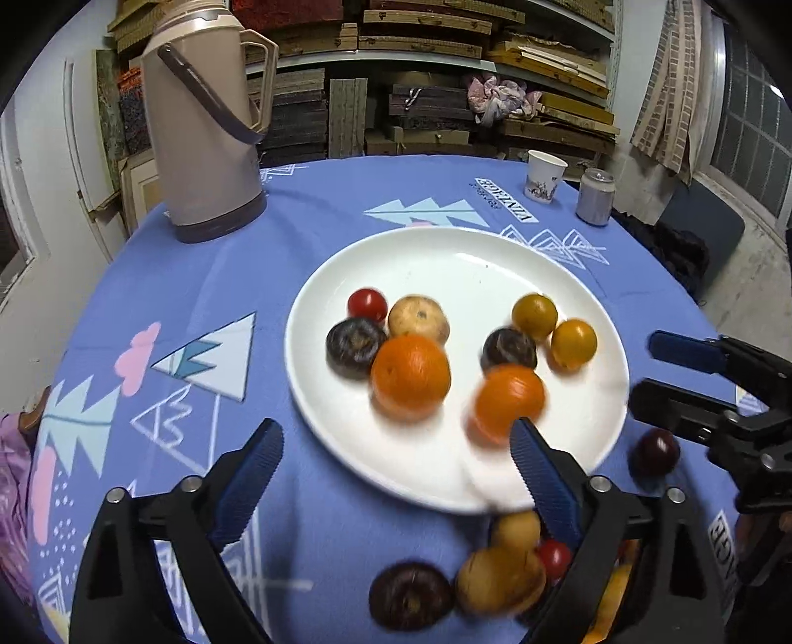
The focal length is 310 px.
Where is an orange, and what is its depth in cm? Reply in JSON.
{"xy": [411, 372], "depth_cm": 16.5}
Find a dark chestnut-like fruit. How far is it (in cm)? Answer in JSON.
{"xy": [411, 595], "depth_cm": 10.8}
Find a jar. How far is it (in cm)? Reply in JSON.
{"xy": [598, 188], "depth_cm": 37.6}
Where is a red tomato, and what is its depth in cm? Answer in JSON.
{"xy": [367, 302], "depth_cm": 21.8}
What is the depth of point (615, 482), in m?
0.160
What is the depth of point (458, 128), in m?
1.145
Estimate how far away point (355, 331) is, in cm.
20.2
